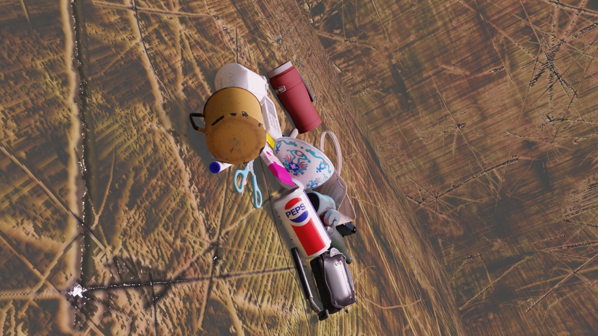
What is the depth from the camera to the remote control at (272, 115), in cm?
104.0
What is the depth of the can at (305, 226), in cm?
85.0
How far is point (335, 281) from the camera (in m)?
0.820
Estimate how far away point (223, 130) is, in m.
0.657
